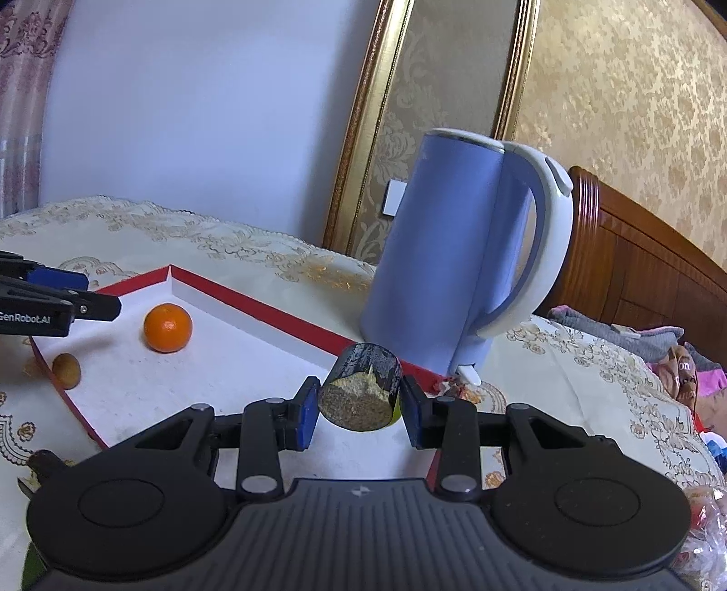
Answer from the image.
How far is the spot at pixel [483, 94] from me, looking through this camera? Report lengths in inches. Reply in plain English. The depth of the spot at pixel [483, 94] is 28 inches.
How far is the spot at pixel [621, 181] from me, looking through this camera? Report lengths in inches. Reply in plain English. The depth of the spot at pixel [621, 181] is 32 inches.
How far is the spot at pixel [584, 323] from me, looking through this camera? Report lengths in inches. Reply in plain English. The depth of the spot at pixel [584, 323] is 31 inches.
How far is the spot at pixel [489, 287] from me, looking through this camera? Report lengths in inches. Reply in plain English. The depth of the spot at pixel [489, 287] is 11 inches.
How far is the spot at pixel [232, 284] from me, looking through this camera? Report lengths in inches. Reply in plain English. The depth of the spot at pixel [232, 284] is 16 inches.
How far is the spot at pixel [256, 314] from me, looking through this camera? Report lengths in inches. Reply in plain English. The depth of the spot at pixel [256, 314] is 12 inches.
